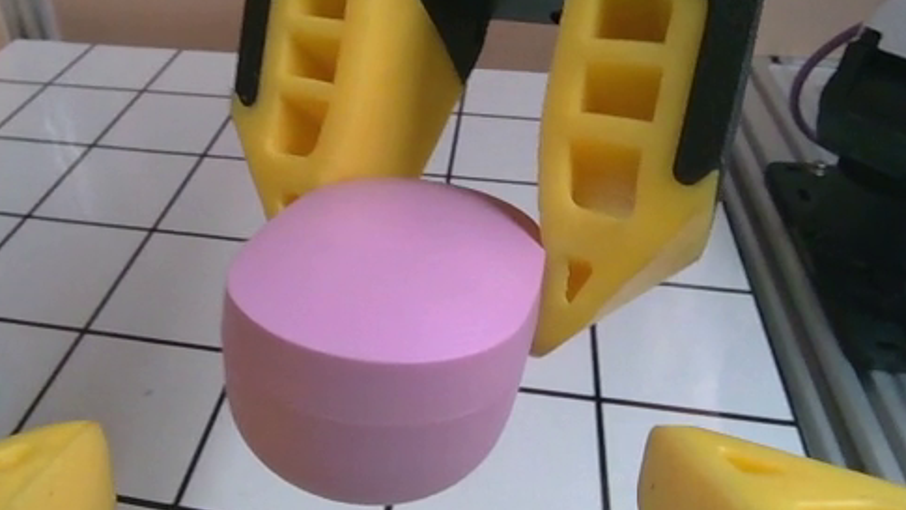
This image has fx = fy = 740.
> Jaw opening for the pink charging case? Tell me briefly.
A grasp on the pink charging case requires a jaw opening of about 0.037 m.
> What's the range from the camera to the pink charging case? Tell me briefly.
From the lens, the pink charging case is about 0.086 m away.
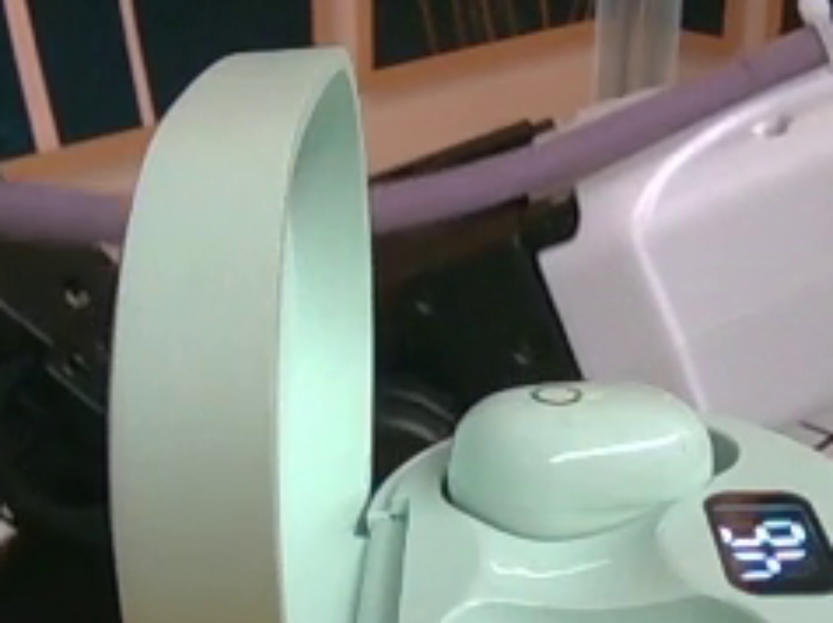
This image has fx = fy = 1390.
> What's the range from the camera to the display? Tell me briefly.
From the lens, the display is about 0.100 m away.
